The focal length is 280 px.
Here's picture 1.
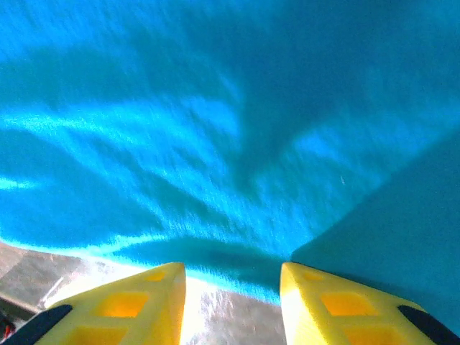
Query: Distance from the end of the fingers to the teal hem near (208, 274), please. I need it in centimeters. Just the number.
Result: 1.9
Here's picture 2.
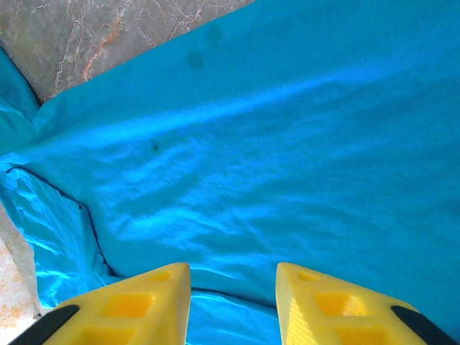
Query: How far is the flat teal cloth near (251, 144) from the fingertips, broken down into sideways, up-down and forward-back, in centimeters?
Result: right by 1.2, up by 0.8 and forward by 10.2
